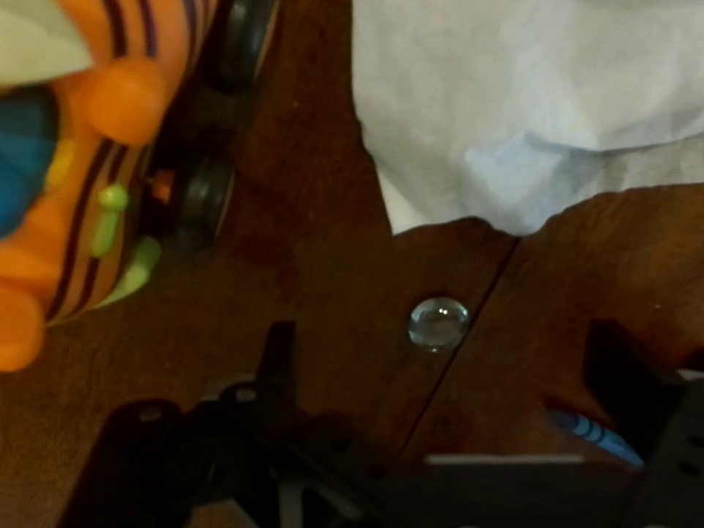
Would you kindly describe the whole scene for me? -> A striped orange toy with black wheels is at the left, and a wrinkled white sheet lies at the upper right. A clear, shiny rounded object sits near the middle of the brown wood, close to a dark seam. Black gripper parts reach in from the bottom, with a blue crayon near the right-hand one.
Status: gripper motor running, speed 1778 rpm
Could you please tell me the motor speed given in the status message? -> 1778 rpm
Check: the dark wood table at 325,294 nearer than 24 centimeters to camera? Yes or no? -> Yes.
How far into the scene is the orange toy vehicle at 17,250, counting from the camera? -> 10.7 centimeters.
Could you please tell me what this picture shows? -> It shows a brightly coloured toy on wheels, a white sheet of thin material, a small clear rounded object and a blue crayon on a wooden surface, with black gripper parts at the bottom edge.
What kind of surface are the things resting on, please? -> They are resting on a dark brown wooden surface.
From where this photo was taken, how far away is the spot at 460,325? -> 18.5 centimeters.
Please compare the blue crayon at 600,438 and the crumpled white sheet at 575,96 and say which is nearer to the camera. -> The crumpled white sheet.
